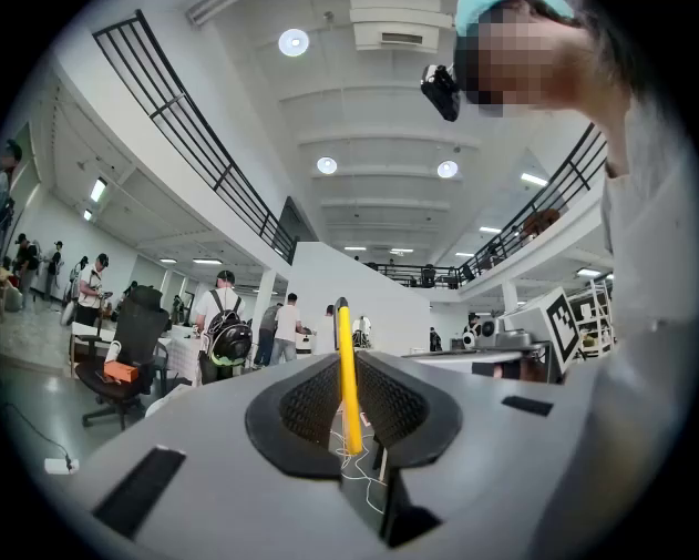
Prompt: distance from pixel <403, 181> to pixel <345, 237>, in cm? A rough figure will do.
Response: My estimate is 394 cm.

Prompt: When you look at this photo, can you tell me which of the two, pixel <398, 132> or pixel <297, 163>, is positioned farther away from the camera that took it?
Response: That would be pixel <297, 163>.

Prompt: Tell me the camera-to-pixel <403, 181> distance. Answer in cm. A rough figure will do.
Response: It's roughly 508 cm from the lens.

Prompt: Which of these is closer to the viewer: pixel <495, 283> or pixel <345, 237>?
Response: The nearer one is pixel <495, 283>.

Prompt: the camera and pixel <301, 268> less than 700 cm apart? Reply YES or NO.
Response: YES

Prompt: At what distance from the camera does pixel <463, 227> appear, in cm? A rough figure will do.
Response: Maybe 563 cm.

